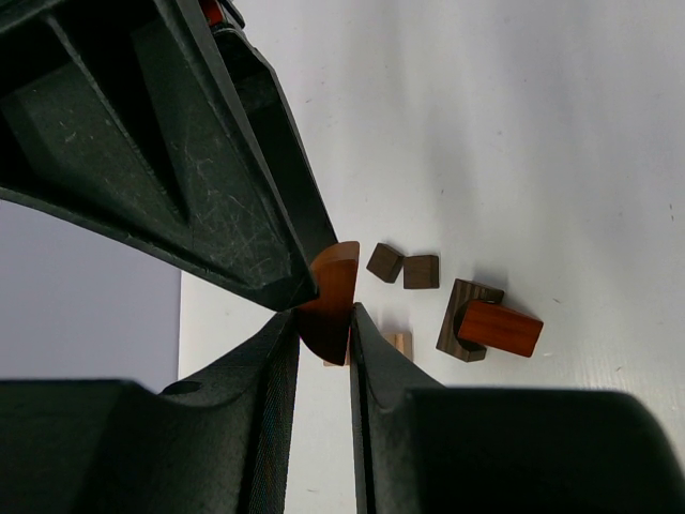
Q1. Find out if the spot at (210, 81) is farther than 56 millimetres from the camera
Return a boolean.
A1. true

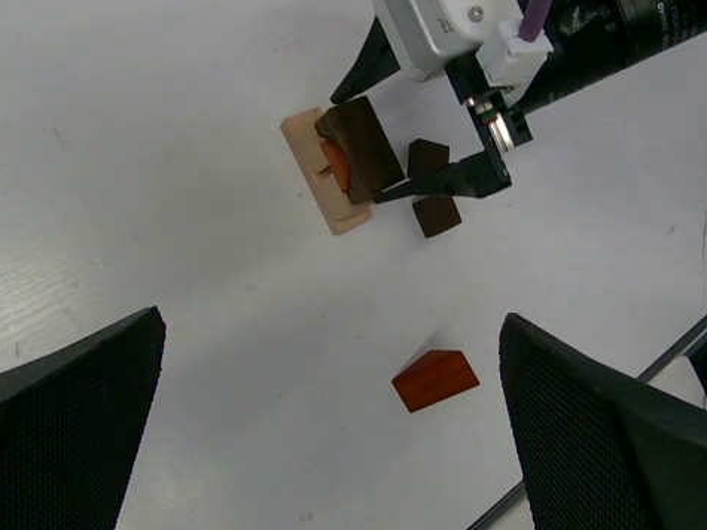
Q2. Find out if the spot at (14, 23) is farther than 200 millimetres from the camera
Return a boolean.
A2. true

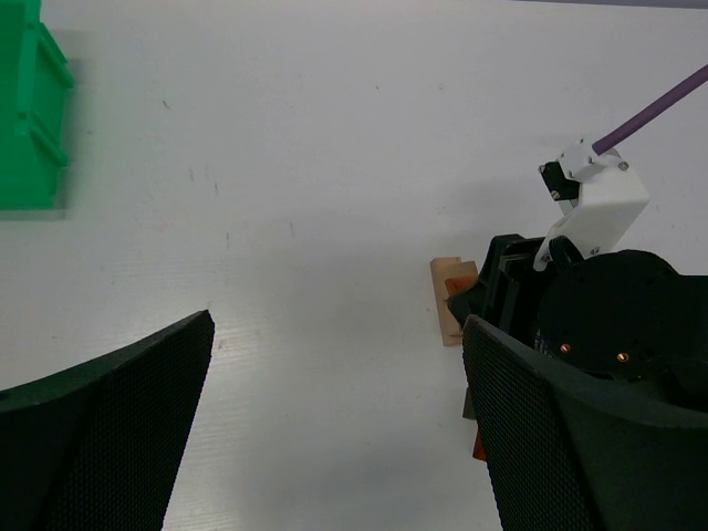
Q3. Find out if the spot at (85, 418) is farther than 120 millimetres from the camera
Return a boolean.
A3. false

